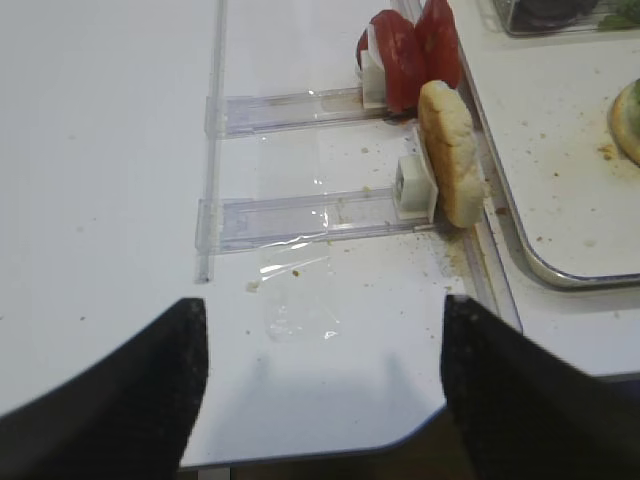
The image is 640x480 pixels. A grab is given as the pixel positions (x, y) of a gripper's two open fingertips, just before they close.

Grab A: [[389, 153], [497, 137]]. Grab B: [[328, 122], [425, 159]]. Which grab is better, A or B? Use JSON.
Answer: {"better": "A", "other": "finger_hits_object"}

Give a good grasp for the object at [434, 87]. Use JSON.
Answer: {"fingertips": [[391, 130], [499, 163]]}

